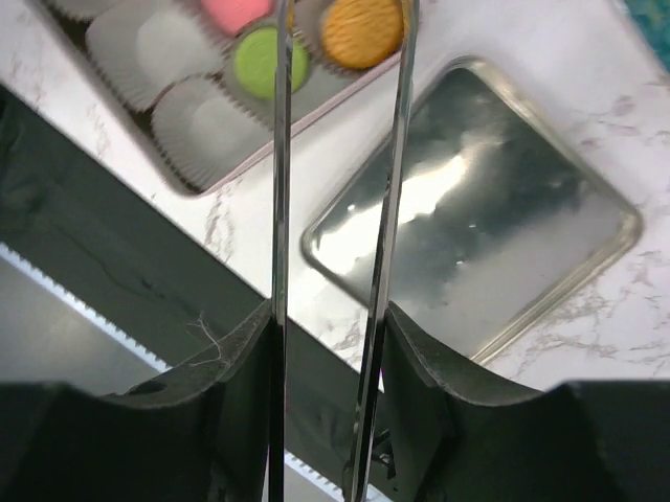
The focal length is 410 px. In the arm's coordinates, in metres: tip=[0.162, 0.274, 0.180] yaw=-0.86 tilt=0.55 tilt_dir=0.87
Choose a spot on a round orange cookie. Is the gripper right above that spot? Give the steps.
Round orange cookie: pixel (361, 30)
Going straight down, the gripper lands at: (350, 207)
Offset right in the picture ~ 0.007 m
Offset up in the picture ~ 0.115 m
Picture right, in the arm's axes = (cos(yaw), sin(yaw)) = (cos(-0.86), sin(-0.86)) = (0.652, -0.758)
Picture up, in the arm's axes = (-sin(yaw), cos(yaw)) = (0.758, 0.652)
Move = offset right * picture right + offset up * picture up = 0.007 * (0.652, -0.758) + 0.115 * (0.758, 0.652) = (0.092, 0.070) m
Goal = tip + move = (0.162, 0.274) + (0.092, 0.070) = (0.254, 0.344) m
Distance to move = sqrt(0.092**2 + 0.070**2) = 0.116 m
Lined up (within 0.02 m)? 0.116 >= 0.02, so no
